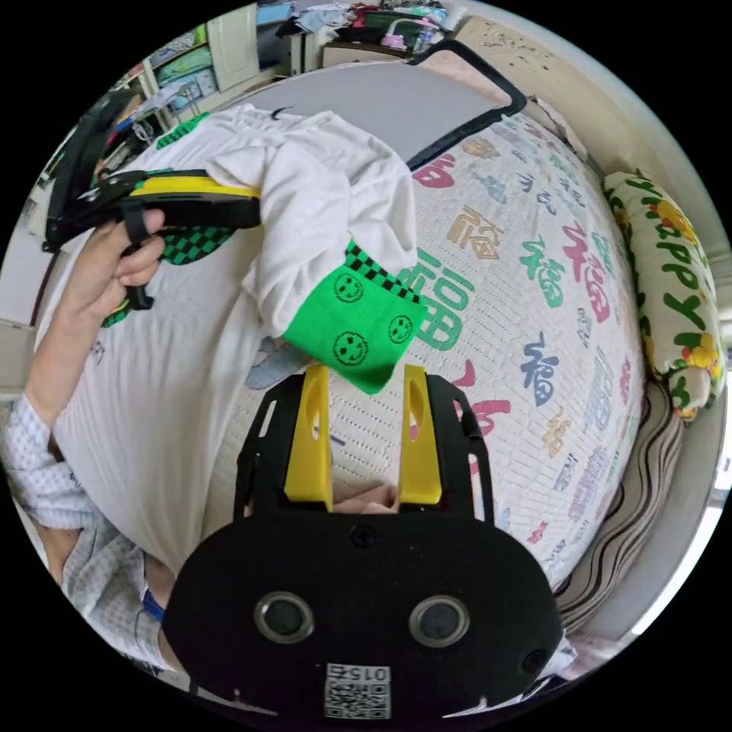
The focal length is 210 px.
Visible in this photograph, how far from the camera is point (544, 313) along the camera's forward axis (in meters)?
0.236

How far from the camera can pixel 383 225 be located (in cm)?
19.8

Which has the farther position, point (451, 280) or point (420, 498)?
point (451, 280)

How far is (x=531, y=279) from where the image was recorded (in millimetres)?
234

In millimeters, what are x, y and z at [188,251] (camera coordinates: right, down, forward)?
(-194, -129, 166)

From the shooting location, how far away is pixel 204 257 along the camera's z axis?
168mm

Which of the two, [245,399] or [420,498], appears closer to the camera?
[420,498]

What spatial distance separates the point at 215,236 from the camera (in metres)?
0.171

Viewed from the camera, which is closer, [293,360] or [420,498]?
[420,498]

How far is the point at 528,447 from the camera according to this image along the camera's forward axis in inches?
9.11

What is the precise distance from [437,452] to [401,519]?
30 mm

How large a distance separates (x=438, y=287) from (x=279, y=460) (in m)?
0.221

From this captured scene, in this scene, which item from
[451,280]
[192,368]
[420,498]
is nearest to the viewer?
[420,498]

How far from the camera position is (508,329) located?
0.739 feet

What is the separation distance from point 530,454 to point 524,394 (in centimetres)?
9.0

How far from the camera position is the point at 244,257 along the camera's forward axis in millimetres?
176

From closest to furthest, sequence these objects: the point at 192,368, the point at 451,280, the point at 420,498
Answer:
the point at 420,498, the point at 192,368, the point at 451,280

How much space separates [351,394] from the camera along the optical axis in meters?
0.201

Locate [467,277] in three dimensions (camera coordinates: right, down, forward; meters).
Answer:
(0.118, -0.107, 0.222)

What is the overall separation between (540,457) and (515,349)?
0.552ft

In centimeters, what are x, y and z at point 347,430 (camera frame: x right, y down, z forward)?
(-1.8, 5.8, 20.0)

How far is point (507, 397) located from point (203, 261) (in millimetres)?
368
